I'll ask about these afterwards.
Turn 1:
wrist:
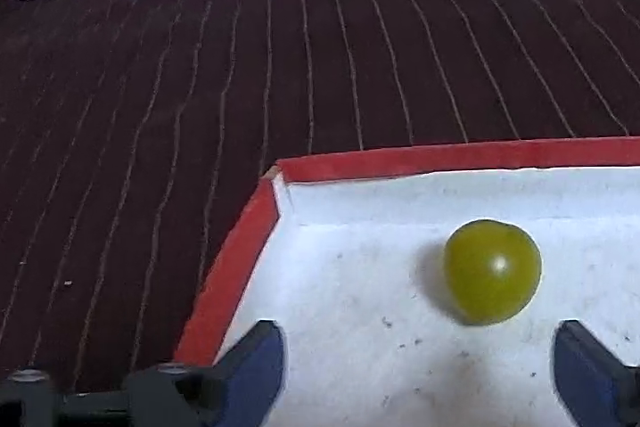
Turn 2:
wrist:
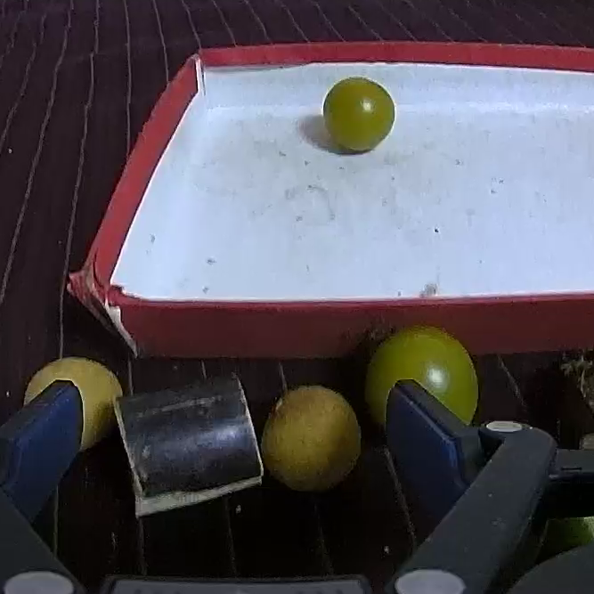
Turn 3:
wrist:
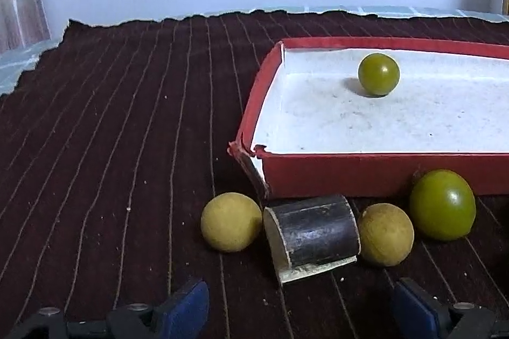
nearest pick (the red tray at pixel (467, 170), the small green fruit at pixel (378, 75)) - the red tray
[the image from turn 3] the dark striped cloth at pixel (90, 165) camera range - 253 mm
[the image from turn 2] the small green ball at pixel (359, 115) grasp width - 33 mm
